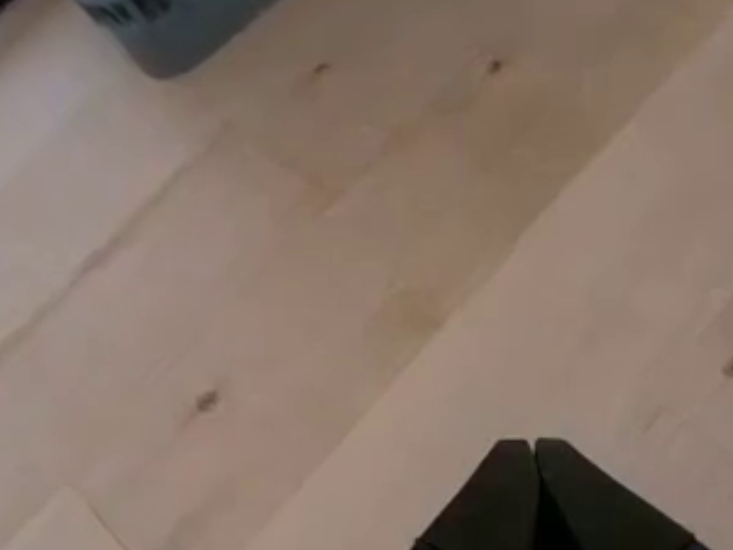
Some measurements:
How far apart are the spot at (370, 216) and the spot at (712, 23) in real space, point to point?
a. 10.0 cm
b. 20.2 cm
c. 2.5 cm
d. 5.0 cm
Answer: a.
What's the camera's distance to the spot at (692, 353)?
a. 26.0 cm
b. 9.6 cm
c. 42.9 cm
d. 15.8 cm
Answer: d.
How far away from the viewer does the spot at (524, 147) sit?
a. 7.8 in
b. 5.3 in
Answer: a.
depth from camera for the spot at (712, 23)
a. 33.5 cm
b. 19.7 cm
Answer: b.
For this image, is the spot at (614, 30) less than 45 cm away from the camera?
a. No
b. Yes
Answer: b.
